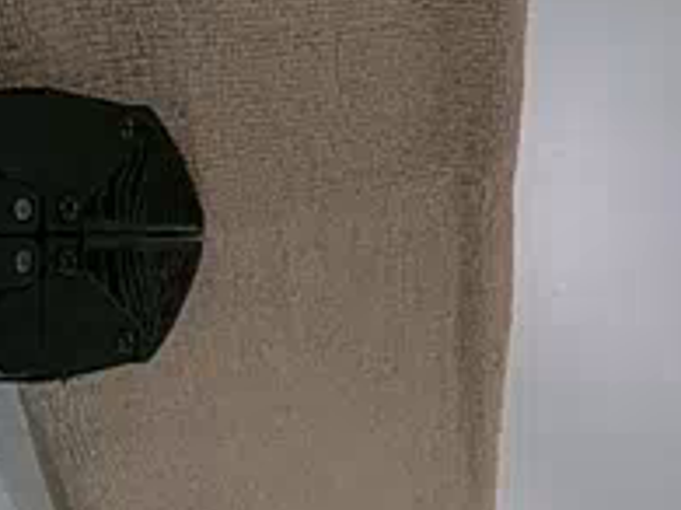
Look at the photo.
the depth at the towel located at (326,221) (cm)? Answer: The camera is 23.4cm from the towel located at (326,221).
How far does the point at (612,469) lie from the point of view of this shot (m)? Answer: The camera is 0.380m from the point at (612,469).
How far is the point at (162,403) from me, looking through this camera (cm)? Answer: Somewhere near 24.4cm.
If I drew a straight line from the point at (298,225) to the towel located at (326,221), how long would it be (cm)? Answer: They're about 0.9cm apart.
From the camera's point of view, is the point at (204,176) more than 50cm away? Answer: Nope
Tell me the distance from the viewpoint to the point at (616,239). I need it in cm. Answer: Its depth is about 29.5cm.
